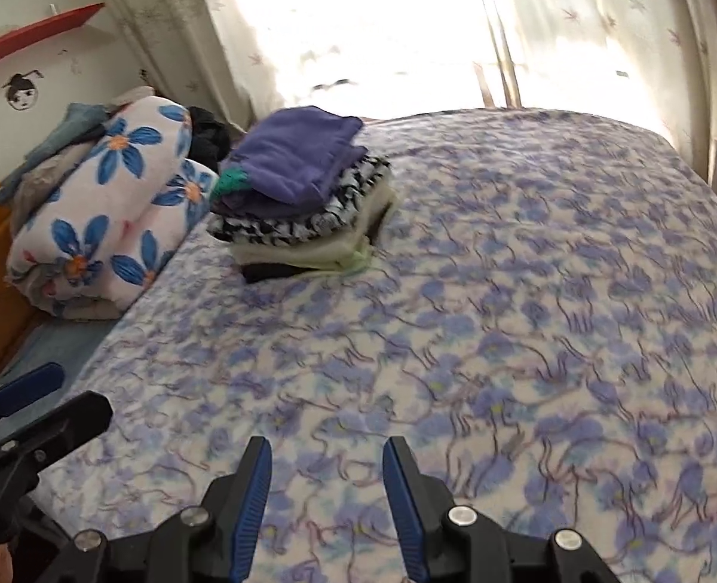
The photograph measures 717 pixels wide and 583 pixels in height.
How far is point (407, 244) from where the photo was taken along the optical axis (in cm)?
66.8

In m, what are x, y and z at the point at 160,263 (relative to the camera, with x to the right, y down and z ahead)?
(-0.521, -0.089, 0.874)

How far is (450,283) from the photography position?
565 millimetres

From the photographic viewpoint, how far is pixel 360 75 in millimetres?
1311

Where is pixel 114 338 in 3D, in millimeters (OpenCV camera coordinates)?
(-558, 88, 702)

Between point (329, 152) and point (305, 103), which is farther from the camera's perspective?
point (305, 103)

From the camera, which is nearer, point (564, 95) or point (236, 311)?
point (236, 311)

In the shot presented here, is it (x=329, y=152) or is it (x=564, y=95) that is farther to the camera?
(x=564, y=95)

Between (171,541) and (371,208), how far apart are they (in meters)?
0.680

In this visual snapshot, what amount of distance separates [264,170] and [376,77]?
990 millimetres

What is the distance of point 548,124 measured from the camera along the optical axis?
96.9 centimetres

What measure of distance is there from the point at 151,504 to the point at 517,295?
1.935ft

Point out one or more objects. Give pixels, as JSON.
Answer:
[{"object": "red shelf", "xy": [25, 40]}]

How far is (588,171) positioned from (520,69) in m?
0.636

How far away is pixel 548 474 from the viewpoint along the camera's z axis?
0.304 m

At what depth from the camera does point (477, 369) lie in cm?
43.6

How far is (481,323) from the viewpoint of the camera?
0.490 meters

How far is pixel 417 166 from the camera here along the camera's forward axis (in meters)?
0.891
